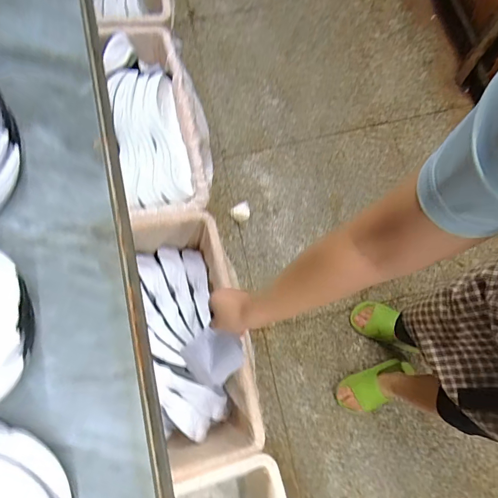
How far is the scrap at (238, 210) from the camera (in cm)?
125.6
